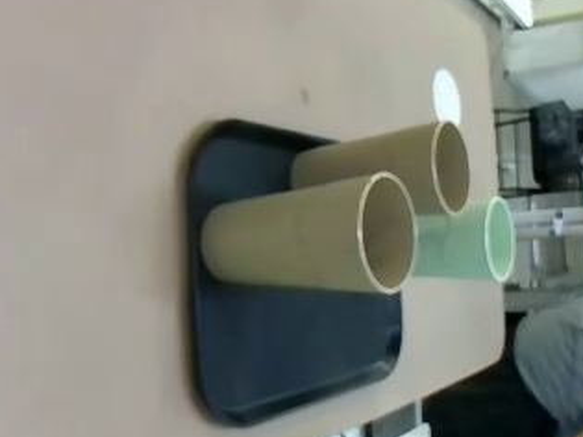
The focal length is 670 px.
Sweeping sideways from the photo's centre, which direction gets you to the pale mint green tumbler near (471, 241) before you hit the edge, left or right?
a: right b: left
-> a
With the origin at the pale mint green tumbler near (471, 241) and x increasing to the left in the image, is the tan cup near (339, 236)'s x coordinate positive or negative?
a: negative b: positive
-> b
